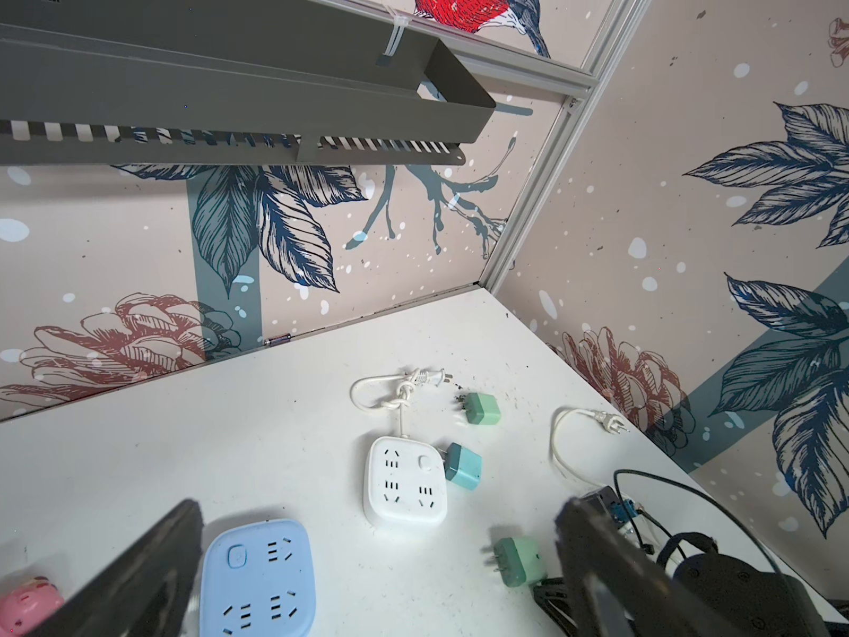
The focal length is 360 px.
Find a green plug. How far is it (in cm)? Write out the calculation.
Position in the image: (516, 551)
Opposite edges: (498, 567), (538, 554)
Size in the image = √((538 − 498)² + (567 − 554)²) = 42 px
Real size ≈ 4.8 cm
Depth = focal length × real size / size in the image = 360 × 4.8 / 42 = 41.1 cm
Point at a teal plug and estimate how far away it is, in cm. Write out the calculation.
Position in the image: (463, 463)
Opposite edges: (445, 458), (481, 475)
Size in the image = √((481 − 445)² + (475 − 458)²) = 40 px
Real size ≈ 5.1 cm
Depth = focal length × real size / size in the image = 360 × 5.1 / 40 = 45.9 cm
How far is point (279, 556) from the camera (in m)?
0.34
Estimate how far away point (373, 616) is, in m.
0.35
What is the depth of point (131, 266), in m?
0.41
